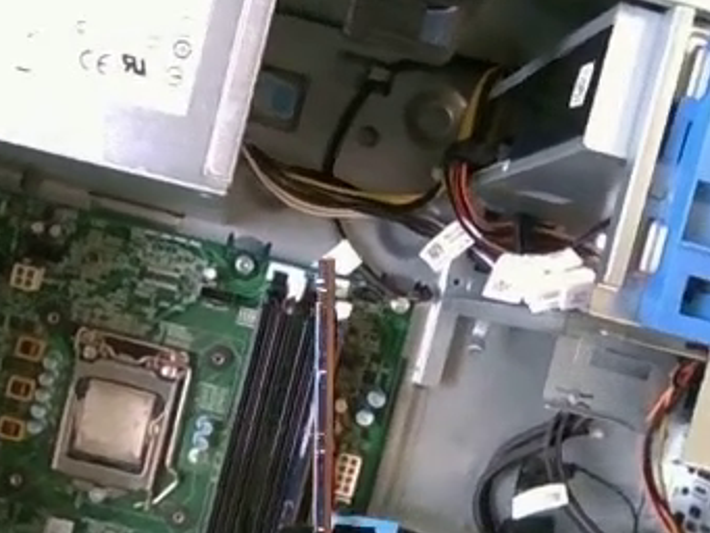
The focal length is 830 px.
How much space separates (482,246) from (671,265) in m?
0.135

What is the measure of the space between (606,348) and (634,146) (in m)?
0.131

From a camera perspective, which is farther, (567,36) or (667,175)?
(567,36)

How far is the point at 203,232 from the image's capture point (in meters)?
0.371

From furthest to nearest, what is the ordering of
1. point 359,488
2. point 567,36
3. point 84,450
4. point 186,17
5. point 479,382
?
point 479,382 → point 359,488 → point 84,450 → point 567,36 → point 186,17

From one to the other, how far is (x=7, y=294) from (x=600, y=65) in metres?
0.254

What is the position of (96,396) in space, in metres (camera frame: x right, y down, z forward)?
(-0.114, 0.057, 0.350)

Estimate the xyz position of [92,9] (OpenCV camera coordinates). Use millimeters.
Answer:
(-70, -68, 218)

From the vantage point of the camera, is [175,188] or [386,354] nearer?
[175,188]

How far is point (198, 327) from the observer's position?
1.191 ft

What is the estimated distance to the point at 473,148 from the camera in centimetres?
31.9

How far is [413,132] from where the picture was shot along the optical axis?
39.0 cm

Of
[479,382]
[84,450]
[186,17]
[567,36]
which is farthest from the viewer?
[479,382]

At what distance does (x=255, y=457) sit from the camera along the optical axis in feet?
1.183

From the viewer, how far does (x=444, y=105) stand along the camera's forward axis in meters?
0.392

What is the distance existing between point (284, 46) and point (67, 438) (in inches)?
7.89

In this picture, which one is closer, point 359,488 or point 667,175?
point 667,175

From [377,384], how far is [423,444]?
0.044 metres

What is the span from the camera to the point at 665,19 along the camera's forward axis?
0.786ft

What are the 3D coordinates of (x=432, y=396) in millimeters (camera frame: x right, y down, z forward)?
(36, 63, 397)

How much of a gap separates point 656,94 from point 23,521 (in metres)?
0.303

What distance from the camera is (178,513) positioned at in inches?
14.23

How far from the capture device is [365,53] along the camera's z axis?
384mm
